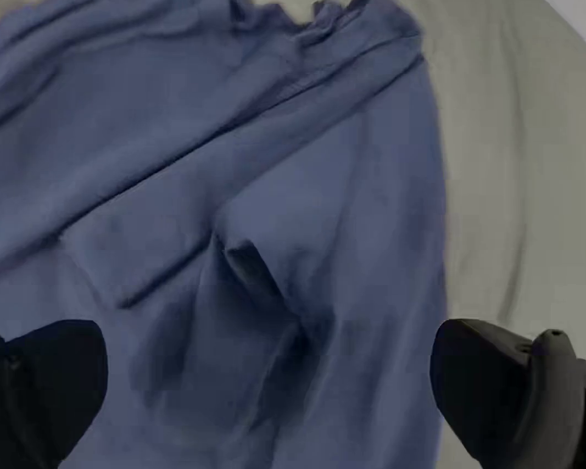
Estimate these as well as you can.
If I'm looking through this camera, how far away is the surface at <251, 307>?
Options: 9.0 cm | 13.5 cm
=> 13.5 cm
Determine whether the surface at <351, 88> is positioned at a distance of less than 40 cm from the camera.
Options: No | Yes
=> Yes
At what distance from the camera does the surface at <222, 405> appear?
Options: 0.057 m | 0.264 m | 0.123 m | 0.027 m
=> 0.123 m
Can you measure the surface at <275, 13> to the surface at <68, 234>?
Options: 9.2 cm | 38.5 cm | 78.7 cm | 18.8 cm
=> 18.8 cm
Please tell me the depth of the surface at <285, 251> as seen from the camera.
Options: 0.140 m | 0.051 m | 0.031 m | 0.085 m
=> 0.140 m
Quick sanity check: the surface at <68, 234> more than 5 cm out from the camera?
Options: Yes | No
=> Yes
